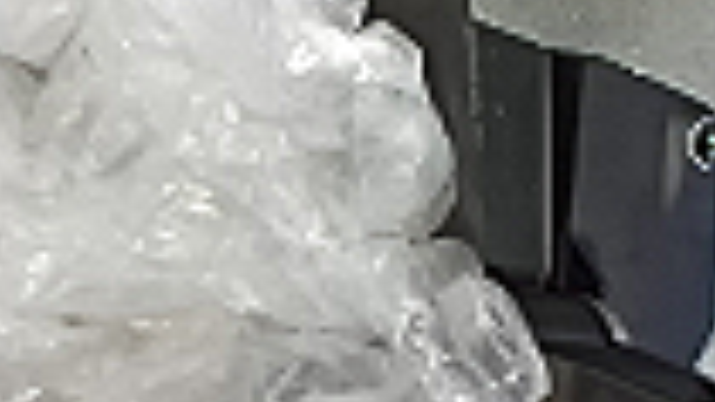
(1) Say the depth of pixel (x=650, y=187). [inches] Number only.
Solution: 25.2
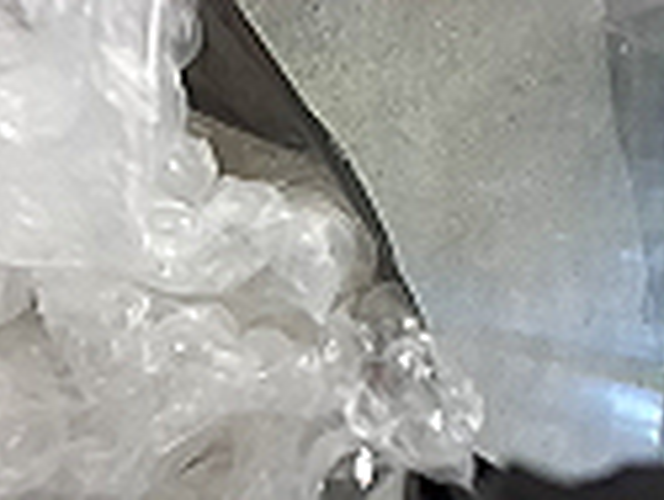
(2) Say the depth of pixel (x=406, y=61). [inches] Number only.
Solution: 37.3
